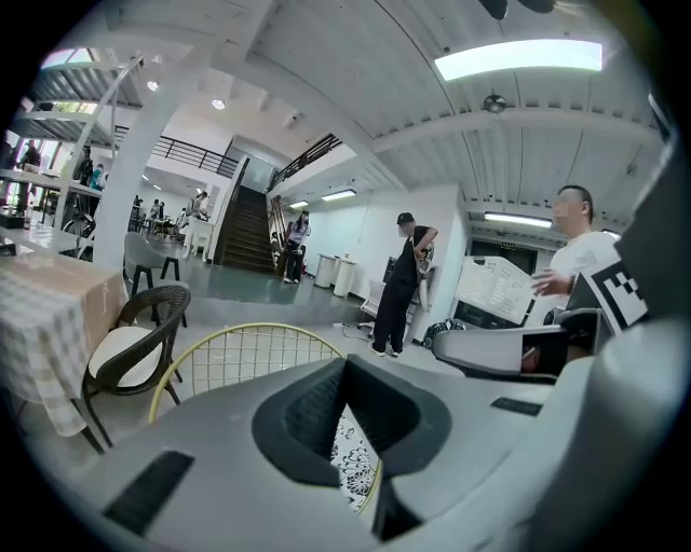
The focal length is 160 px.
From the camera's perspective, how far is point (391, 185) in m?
3.135

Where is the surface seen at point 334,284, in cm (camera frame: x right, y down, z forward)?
(-22.8, 26.3, 387.9)

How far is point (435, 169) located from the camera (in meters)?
2.148

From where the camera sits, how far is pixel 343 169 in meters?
2.677

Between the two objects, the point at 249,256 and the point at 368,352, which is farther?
the point at 249,256

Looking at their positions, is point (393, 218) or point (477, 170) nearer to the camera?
point (477, 170)

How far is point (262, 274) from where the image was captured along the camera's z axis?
307.4 centimetres

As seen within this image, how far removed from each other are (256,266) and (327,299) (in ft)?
5.790

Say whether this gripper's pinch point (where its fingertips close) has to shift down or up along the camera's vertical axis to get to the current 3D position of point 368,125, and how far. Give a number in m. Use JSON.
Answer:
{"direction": "up", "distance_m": 2.029}

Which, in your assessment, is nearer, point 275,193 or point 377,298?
point 377,298

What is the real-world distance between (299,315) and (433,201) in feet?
9.146

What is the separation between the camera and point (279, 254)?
3713 mm

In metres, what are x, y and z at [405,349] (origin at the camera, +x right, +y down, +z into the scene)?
(0.861, 1.074, 2.071)

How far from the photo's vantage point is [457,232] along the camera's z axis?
2447mm

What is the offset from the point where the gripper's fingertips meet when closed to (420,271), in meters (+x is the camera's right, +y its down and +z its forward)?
(0.820, -0.075, 1.549)

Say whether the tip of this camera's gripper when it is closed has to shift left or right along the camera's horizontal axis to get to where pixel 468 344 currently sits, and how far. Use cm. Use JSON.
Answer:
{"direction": "right", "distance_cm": 9.3}

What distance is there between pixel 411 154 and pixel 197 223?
381.2 centimetres

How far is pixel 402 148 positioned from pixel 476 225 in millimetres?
2844

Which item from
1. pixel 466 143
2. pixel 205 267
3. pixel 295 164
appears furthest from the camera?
pixel 295 164

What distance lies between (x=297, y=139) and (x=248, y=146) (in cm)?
211.2

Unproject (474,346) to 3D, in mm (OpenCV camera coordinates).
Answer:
(104, 58, 102)

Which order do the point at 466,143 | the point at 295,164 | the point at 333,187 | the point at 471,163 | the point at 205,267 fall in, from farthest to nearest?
the point at 295,164
the point at 333,187
the point at 205,267
the point at 471,163
the point at 466,143

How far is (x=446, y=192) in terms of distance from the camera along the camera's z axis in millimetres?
2296

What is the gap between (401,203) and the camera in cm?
293.9

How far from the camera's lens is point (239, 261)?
3.027m

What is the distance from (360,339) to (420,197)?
2.612 meters

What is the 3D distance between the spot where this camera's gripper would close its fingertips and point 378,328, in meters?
1.857
